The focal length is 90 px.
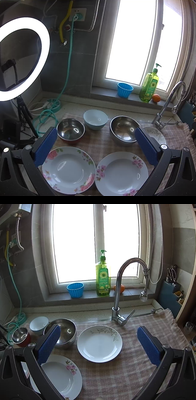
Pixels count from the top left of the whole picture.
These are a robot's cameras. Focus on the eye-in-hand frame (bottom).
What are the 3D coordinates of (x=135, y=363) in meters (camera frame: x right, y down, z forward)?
(0.145, 0.236, 0.281)

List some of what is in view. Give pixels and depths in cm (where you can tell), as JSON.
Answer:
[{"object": "chrome tap", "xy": [117, 291], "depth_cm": 39.7}, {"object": "green soap bottle", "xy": [103, 278], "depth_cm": 52.9}, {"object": "red-sided steel bowl", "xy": [21, 336]}, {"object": "blue cup", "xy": [75, 290], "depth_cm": 54.4}, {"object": "pale blue bowl", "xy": [39, 324], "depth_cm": 41.3}, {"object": "leaf-patterned white plate", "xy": [99, 343], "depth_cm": 36.9}]

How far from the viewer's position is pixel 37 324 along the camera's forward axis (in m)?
0.409

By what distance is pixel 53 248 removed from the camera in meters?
0.506

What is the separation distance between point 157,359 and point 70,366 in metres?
0.303

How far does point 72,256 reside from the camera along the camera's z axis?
0.566 meters

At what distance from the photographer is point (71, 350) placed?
33.7 cm

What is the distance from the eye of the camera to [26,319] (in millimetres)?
517

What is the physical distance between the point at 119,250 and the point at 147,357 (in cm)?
67.3

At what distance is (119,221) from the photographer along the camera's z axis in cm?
45.9

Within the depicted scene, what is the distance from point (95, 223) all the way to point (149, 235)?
39.2 cm

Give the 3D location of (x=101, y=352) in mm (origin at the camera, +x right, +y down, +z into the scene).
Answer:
(13, 200, 333)

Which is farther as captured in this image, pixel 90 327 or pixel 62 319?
pixel 90 327

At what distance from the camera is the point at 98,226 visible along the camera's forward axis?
44.7 cm

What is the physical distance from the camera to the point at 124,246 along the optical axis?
22.66 inches

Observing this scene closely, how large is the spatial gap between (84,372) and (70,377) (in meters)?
0.052

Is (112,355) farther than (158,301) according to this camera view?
No

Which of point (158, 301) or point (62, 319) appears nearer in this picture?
point (62, 319)
